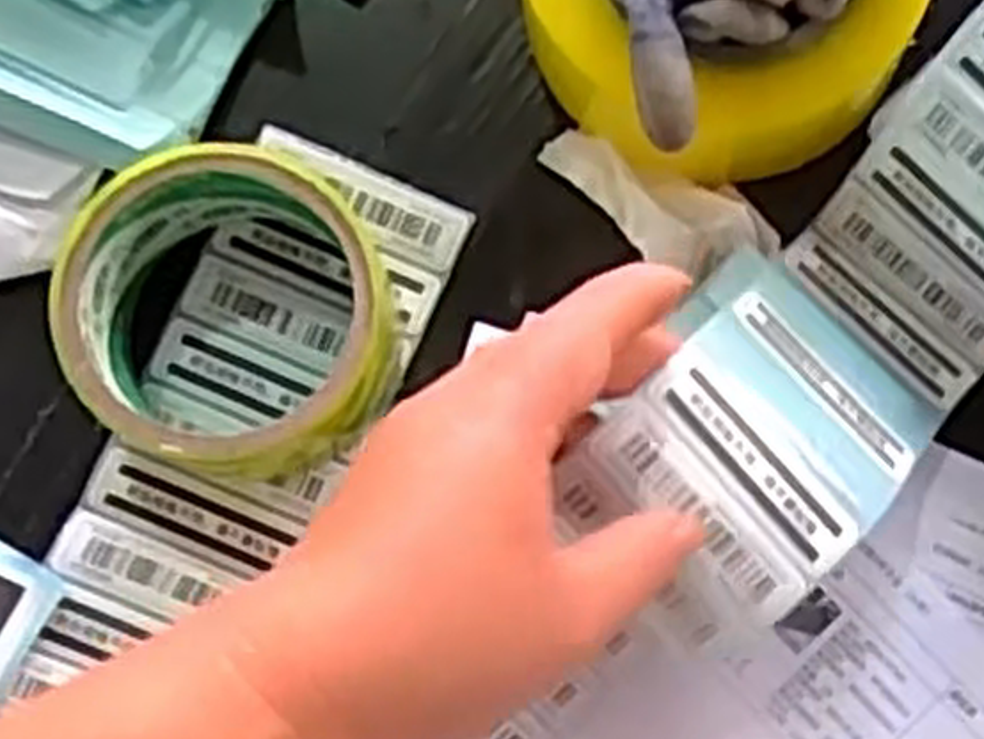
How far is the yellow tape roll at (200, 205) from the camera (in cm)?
40.8
